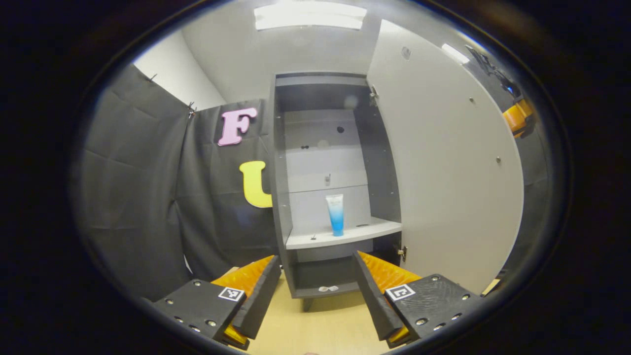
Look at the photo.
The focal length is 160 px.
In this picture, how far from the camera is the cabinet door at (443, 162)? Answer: 0.265 metres.
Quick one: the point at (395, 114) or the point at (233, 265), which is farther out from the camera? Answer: The point at (233, 265).
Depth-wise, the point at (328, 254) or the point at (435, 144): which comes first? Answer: The point at (435, 144).
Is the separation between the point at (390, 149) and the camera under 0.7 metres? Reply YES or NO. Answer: YES.
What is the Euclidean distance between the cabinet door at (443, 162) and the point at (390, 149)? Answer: 0.248 metres.
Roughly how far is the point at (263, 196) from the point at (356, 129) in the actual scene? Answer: 0.737 metres.
